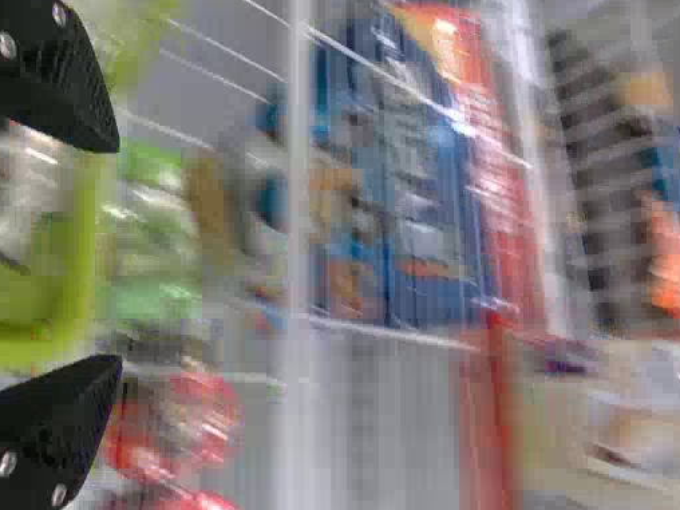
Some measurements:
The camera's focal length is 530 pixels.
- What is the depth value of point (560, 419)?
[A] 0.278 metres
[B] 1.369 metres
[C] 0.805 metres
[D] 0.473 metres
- [A]
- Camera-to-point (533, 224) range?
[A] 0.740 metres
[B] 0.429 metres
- [B]
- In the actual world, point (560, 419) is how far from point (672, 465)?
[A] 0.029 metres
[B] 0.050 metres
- [B]
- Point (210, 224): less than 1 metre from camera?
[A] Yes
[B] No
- [A]
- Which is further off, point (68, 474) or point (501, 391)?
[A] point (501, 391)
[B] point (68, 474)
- [A]
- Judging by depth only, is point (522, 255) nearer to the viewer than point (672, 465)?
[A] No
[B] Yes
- [A]
